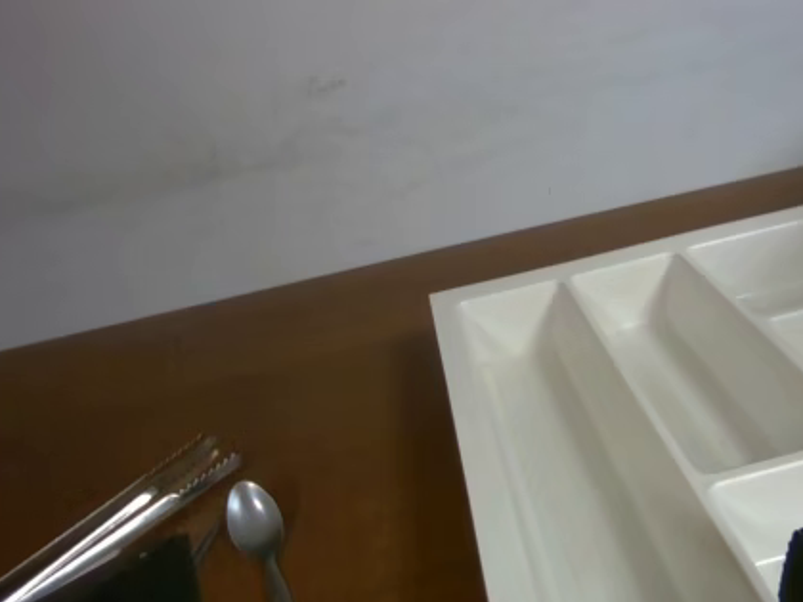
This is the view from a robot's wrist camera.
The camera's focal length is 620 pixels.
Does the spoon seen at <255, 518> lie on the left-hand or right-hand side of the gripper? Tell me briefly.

I'm going with left.

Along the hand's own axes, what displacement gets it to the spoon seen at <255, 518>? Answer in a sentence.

Shift 12.3 cm to the left, 15.1 cm down and 17.8 cm forward.

